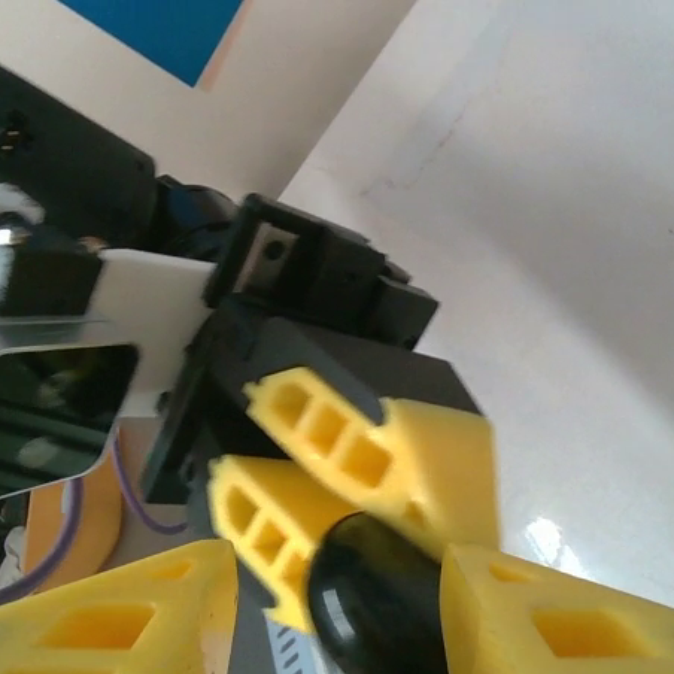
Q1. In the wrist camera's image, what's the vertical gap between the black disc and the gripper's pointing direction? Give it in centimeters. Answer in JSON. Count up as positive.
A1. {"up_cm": -0.3}

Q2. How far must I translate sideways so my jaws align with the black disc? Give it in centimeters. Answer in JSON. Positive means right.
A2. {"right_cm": 0.7}

